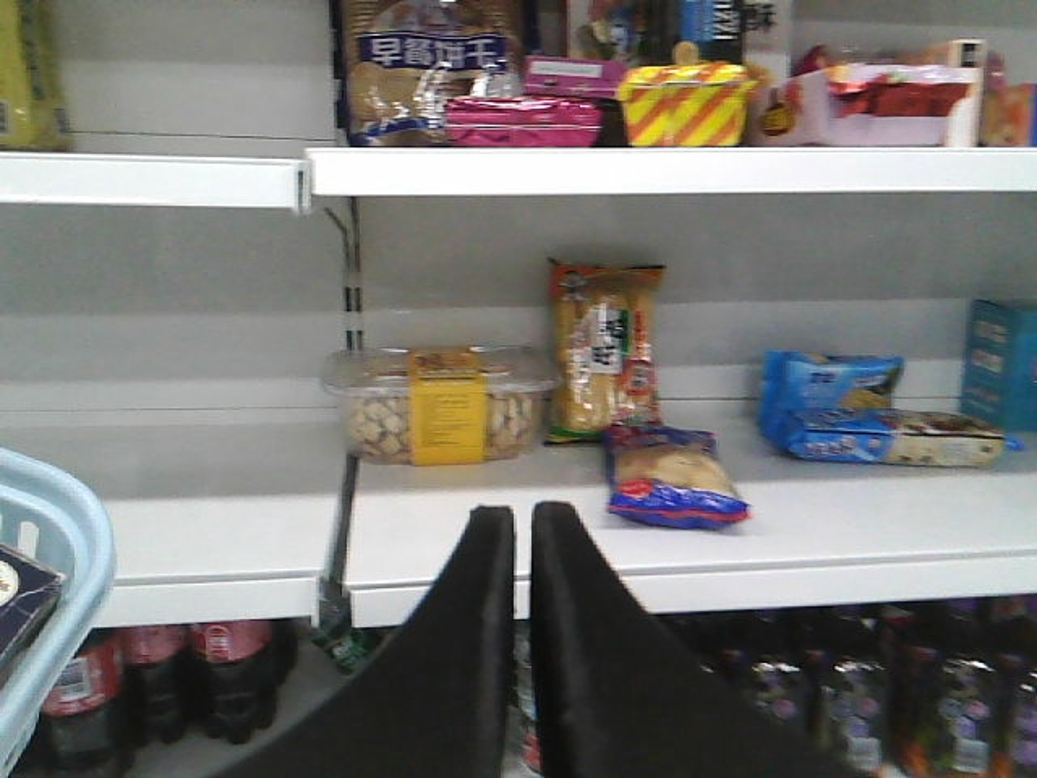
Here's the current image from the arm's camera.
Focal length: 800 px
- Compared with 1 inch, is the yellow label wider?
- Yes
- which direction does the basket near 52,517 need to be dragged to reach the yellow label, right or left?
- Right
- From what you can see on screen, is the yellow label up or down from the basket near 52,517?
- Up
